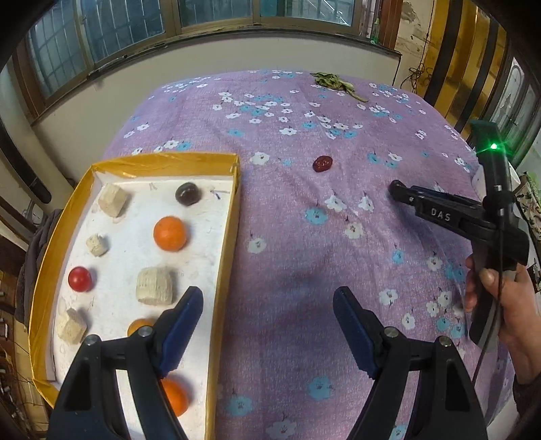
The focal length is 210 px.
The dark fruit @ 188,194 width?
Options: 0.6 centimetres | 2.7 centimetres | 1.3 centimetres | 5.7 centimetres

2.7 centimetres

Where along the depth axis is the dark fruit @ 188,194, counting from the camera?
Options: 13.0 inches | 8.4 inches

8.4 inches

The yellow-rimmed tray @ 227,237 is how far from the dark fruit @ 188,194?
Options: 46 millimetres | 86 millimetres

86 millimetres

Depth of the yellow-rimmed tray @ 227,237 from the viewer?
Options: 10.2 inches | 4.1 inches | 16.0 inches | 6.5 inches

6.5 inches

